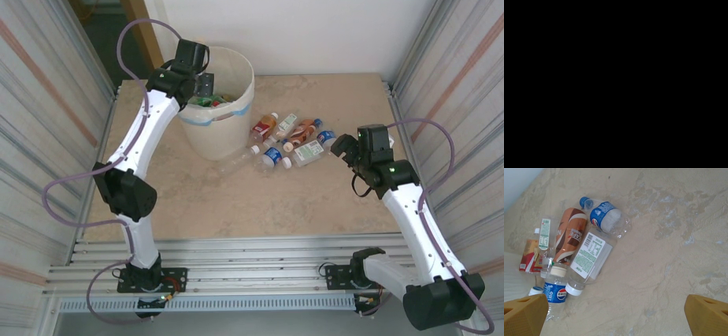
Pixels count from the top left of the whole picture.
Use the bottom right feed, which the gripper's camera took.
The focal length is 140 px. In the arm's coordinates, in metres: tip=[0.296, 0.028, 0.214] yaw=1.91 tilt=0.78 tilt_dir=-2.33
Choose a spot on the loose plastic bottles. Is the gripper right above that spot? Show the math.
Loose plastic bottles: at (588, 254)
Spot straight below the gripper: (658, 287)
Gap right in the picture ≈ -0.139 m
Gap up in the picture ≈ 0.071 m
Picture right, in the arm's axes = (cos(yaw), sin(yaw)) = (cos(1.91), sin(1.91)) = (-0.333, 0.943)
Picture up, in the arm's axes = (-sin(yaw), cos(yaw)) = (-0.943, -0.333)
Move = gap right * picture right + gap up * picture up = -0.139 * (-0.333, 0.943) + 0.071 * (-0.943, -0.333) = (-0.021, -0.155) m
New position = tip + move = (0.296, 0.028) + (-0.021, -0.155) = (0.275, -0.127) m
Distance to move = sqrt((-0.021)^2 + (-0.155)^2) = 0.156 m
Lined up (within 0.02 m)? 0.156 >= 0.02, so no
